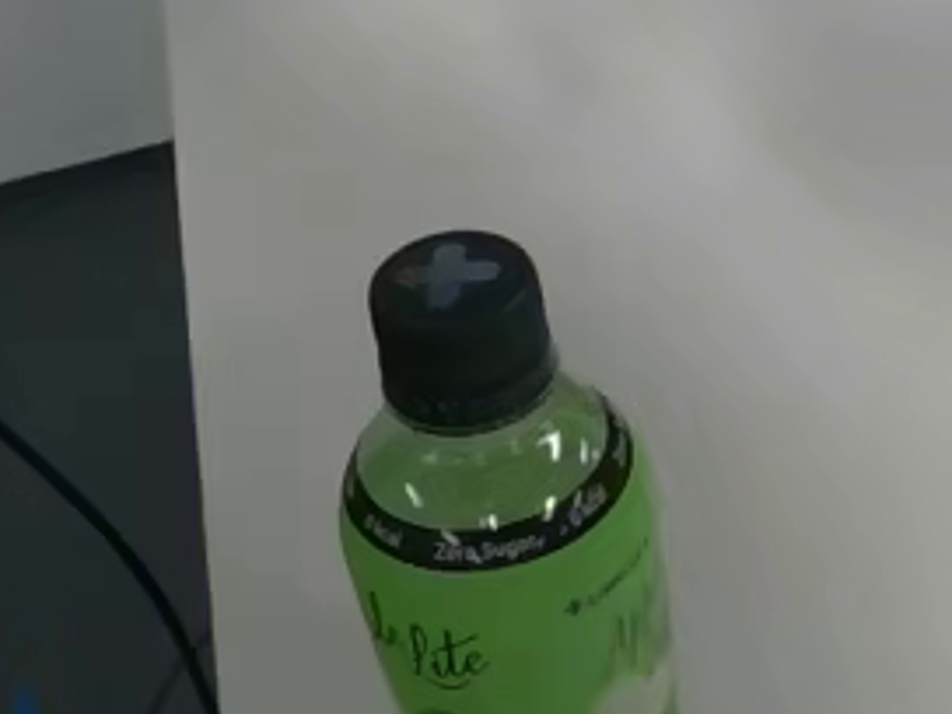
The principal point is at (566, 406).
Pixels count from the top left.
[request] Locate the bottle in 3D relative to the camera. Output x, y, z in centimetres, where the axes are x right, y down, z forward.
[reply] (-1.0, 2.7, 24.7)
